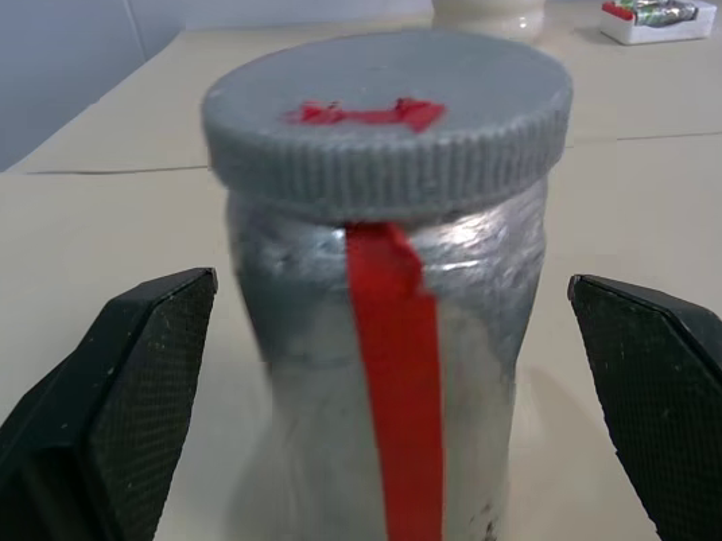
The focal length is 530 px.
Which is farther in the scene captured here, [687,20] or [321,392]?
[687,20]

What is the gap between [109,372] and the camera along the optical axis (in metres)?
0.063

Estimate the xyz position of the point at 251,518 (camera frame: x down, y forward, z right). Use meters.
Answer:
(0.056, 0.121, -0.025)

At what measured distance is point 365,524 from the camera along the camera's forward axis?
8.8 cm

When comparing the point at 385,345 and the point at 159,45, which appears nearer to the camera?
the point at 385,345

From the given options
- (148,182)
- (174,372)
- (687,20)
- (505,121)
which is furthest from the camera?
(687,20)

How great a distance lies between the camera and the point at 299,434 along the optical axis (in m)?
0.083

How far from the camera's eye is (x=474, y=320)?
68 millimetres

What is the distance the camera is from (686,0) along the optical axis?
1.425 feet

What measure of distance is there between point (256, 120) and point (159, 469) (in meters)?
0.049

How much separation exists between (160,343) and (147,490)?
1.9 cm

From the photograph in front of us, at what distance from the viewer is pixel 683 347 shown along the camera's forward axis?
0.223 feet

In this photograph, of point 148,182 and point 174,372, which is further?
point 148,182

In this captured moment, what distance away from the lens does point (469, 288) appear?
2.55 inches

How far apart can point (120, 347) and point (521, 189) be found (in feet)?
0.172

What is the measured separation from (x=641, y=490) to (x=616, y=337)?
0.075 ft

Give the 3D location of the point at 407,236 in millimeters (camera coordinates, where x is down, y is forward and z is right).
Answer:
(-4, 61, 5)

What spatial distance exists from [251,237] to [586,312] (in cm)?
6.3

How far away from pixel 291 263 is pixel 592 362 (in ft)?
0.197

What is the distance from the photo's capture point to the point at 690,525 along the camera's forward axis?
6.8 cm

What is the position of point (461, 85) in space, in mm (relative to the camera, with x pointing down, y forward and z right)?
(-20, 58, 11)

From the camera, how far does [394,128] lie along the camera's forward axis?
6.0cm

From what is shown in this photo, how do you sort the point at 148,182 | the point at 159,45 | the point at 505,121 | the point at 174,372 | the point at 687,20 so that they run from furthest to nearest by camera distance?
the point at 159,45
the point at 687,20
the point at 148,182
the point at 174,372
the point at 505,121
